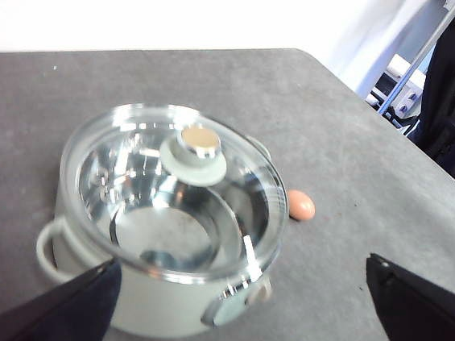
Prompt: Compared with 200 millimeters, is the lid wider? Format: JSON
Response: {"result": true}

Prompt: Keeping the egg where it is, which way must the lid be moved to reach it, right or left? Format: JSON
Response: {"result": "right"}

